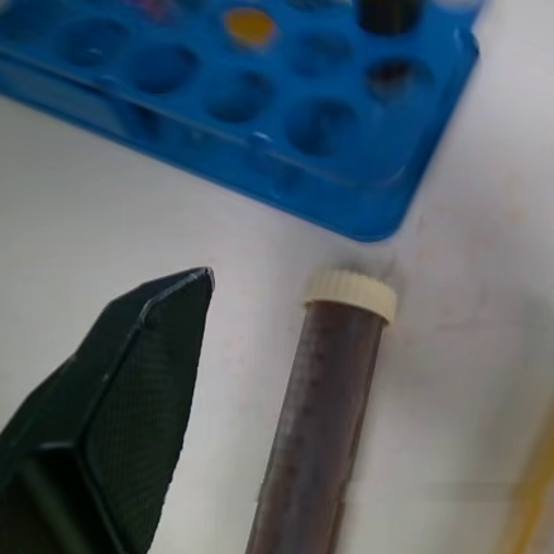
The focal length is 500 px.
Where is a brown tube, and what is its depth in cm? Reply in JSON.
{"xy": [296, 524], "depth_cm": 15.5}
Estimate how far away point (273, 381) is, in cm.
19.5
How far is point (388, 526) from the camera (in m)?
0.174
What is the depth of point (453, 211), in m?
0.224
